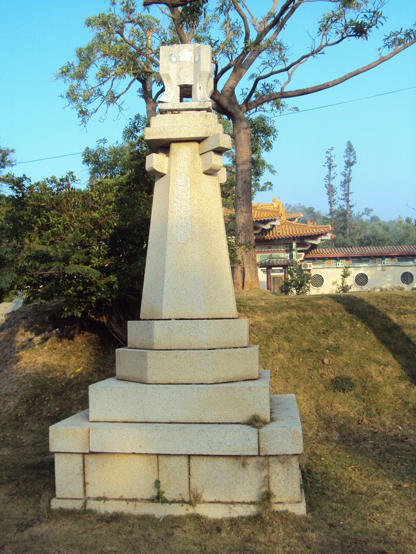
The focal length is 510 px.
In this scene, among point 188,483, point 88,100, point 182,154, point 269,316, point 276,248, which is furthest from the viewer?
point 276,248

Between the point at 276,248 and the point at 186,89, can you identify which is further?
the point at 276,248

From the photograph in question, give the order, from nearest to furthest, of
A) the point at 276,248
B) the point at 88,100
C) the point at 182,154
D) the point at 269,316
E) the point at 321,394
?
the point at 182,154 < the point at 321,394 < the point at 269,316 < the point at 88,100 < the point at 276,248

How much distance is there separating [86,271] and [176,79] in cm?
359

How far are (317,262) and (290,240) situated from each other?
298 centimetres

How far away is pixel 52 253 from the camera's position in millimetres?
7543

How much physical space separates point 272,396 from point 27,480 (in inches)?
104

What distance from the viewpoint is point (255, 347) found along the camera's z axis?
4586mm

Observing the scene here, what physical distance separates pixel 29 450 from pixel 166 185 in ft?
13.9

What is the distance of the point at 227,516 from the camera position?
3904 millimetres

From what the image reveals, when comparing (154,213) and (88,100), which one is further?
(88,100)

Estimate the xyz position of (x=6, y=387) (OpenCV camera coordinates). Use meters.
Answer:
(-3.51, 1.92, 8.89)

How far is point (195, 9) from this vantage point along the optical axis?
1227cm

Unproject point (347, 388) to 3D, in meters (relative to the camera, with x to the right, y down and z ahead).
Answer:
(2.27, 1.83, 8.32)

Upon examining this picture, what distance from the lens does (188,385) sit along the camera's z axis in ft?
13.7

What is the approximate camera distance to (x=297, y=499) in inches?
155

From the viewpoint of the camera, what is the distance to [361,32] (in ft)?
44.7

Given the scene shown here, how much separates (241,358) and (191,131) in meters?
2.11

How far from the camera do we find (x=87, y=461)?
414 centimetres

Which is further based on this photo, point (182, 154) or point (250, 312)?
point (250, 312)

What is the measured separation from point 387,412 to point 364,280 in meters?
22.0

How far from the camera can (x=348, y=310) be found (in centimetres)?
1064

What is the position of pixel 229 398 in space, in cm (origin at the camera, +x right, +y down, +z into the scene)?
(17, 99, 414)
